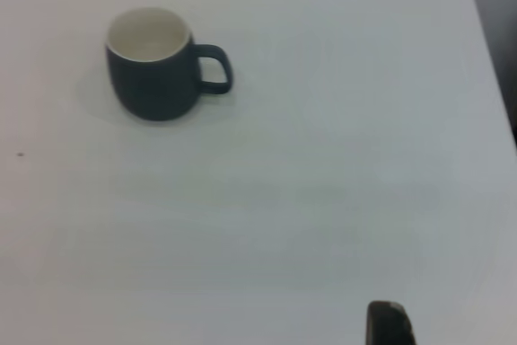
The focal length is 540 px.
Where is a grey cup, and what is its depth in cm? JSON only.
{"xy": [158, 63], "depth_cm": 52.1}
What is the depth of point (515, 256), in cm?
52.0
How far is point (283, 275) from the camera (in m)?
0.50
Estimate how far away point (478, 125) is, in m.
0.60
